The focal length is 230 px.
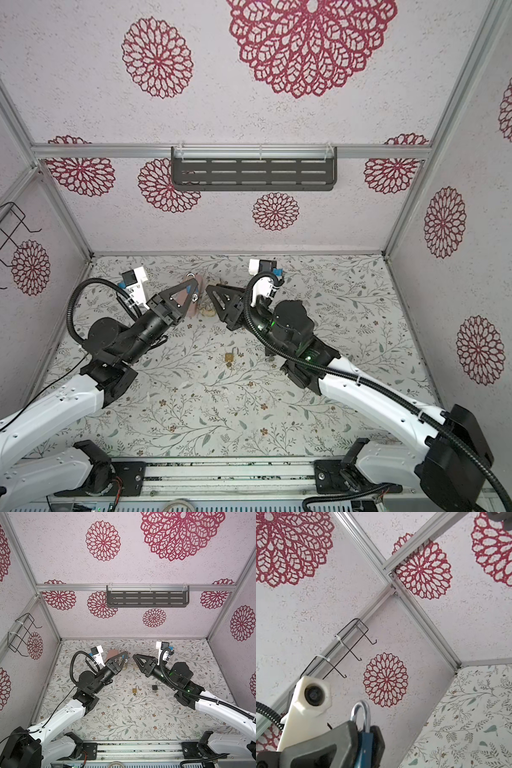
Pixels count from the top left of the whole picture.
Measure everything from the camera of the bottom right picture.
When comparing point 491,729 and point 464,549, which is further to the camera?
point 464,549

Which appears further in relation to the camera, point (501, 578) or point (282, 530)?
point (282, 530)

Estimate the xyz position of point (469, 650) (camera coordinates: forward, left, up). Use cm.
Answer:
(82.2, -29.6, -3.9)

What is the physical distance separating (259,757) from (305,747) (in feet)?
0.129

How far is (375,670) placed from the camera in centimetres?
75.4

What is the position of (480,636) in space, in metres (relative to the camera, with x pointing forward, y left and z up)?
(0.743, -0.301, 0.007)

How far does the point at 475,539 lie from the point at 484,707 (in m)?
0.393

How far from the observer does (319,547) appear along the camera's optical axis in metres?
0.723

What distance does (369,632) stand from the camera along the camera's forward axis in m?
0.761

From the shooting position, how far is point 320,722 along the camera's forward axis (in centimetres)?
22.2

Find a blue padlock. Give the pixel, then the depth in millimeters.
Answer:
[362, 756], 126 millimeters

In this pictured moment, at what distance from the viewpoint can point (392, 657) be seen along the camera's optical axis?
79.0 cm

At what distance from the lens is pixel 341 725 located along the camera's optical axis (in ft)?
0.450

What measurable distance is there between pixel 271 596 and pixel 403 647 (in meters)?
0.448

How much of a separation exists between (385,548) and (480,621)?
1.201 feet

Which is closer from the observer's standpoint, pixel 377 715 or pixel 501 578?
pixel 501 578

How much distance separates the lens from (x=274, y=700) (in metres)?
0.597

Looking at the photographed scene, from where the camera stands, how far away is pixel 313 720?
217 mm
